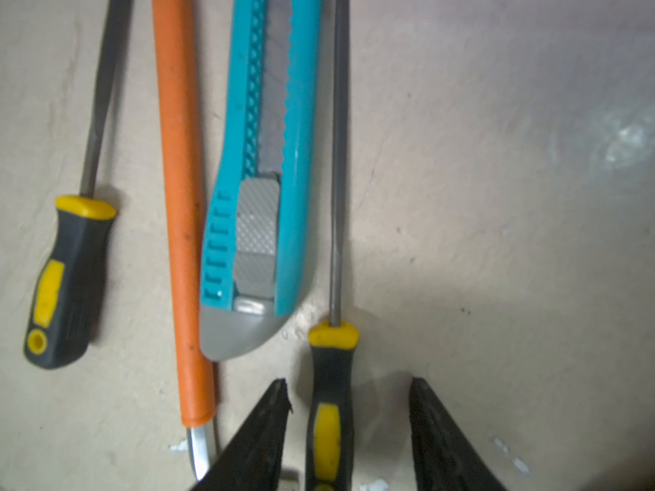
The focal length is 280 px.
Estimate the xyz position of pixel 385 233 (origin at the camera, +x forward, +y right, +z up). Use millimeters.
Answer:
(92, 20, 4)

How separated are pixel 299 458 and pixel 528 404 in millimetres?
84

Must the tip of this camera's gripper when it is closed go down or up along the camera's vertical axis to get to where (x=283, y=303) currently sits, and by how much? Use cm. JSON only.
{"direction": "up", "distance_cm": 3.3}

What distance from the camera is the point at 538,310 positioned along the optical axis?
83 mm

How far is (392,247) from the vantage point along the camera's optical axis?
3.61 inches

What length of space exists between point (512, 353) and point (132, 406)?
149 millimetres

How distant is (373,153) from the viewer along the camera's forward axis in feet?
0.29

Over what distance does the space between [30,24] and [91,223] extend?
0.08m

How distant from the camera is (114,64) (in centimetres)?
10.8

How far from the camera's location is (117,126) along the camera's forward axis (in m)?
0.11

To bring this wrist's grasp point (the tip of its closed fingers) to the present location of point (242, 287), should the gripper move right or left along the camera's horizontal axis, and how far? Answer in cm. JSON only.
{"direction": "left", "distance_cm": 3.3}

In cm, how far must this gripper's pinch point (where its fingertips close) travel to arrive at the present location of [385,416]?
1.7

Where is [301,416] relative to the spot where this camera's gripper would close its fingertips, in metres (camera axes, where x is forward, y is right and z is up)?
(0.011, -0.016, -0.011)

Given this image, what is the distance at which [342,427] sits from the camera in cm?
8.8

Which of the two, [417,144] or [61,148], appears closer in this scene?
[417,144]

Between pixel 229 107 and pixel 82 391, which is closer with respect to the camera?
pixel 229 107

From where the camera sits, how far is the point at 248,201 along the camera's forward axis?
8.6 centimetres

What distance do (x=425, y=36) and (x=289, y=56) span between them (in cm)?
4.2

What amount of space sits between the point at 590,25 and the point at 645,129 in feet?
0.11

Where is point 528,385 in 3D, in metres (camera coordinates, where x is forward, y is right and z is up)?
(0.086, 0.066, -0.043)

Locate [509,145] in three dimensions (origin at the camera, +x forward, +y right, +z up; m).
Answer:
(0.080, 0.056, 0.029)

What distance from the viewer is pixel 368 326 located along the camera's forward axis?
9.6 centimetres

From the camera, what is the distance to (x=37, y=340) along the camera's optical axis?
110mm

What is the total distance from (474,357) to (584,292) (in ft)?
0.13

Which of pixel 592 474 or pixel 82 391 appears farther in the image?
pixel 82 391
